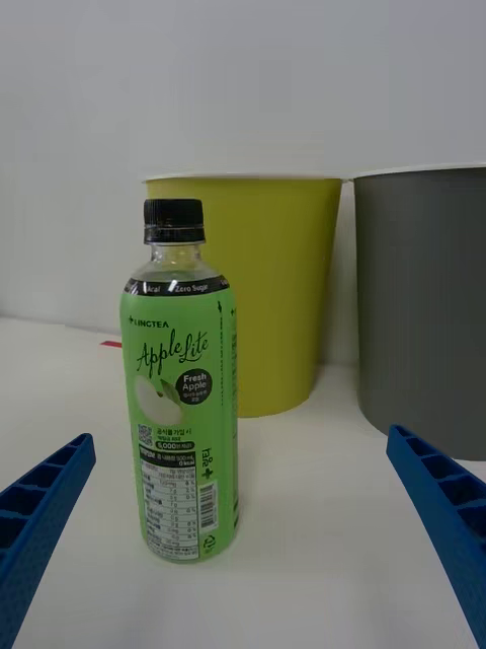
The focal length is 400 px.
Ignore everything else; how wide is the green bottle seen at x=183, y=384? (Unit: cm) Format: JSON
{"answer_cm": 5.8}
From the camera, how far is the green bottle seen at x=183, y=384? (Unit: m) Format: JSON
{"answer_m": 0.199}
